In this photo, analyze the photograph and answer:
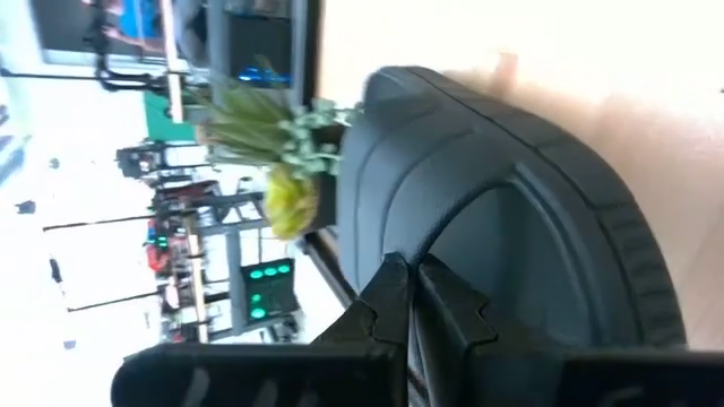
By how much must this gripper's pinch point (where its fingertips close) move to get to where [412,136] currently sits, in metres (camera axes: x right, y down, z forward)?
(0.006, -0.044, 0.018)

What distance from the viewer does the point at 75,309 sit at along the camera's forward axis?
11.975 ft

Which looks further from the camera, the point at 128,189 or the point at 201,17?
the point at 128,189

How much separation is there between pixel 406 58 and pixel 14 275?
484.1cm

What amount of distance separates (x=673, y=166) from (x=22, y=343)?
194.37 inches

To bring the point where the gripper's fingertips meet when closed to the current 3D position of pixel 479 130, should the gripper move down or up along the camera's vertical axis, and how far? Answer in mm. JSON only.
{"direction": "up", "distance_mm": 43}

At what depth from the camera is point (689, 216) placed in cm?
12.9

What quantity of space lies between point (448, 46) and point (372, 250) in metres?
0.15

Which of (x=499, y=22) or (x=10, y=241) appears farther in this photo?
(x=10, y=241)

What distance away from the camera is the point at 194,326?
3556mm

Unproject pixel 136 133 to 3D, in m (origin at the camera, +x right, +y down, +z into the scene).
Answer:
(-2.500, -0.799, 3.964)

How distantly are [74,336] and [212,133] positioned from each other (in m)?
4.53

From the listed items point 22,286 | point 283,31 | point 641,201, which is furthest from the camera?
point 22,286

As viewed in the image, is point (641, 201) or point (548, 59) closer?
point (641, 201)

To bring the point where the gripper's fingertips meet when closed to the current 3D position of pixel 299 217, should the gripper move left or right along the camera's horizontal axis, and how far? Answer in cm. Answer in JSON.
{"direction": "left", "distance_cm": 6.5}

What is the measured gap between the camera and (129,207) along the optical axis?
405.2cm

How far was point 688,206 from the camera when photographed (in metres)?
0.13

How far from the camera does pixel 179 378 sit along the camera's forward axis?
0.113 ft

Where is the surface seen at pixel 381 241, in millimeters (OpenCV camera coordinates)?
(6, 12, 125)

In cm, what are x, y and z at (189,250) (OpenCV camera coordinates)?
(-161.2, 39.8, 334.3)

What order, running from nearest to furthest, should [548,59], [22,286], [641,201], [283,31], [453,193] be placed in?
[453,193]
[641,201]
[548,59]
[283,31]
[22,286]

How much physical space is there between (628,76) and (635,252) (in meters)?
0.09

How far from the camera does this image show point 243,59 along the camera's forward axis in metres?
2.86

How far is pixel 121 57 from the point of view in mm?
3314

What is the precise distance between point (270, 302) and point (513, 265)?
351.8 centimetres

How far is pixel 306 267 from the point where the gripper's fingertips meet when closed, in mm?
362

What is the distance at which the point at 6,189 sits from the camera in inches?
147.12
